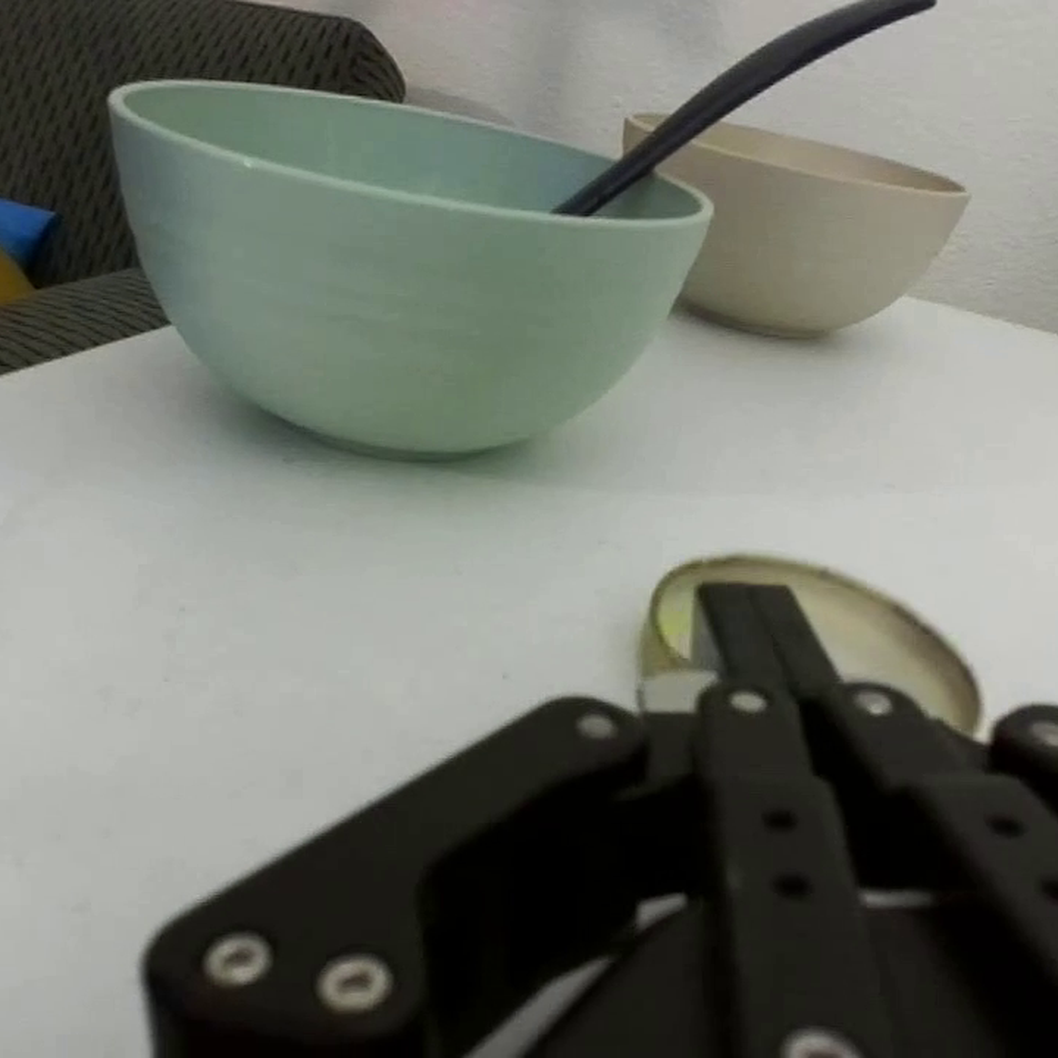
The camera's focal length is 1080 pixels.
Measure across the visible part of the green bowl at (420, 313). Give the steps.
Actual size ≈ 12.1 cm
Edges: (129, 223), (652, 334)
Size in the image = sqrt((652 - 129)^2 + (334 - 223)^2) = 535 px
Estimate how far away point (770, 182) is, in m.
0.403
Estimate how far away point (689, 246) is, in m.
0.248
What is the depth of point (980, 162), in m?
0.756
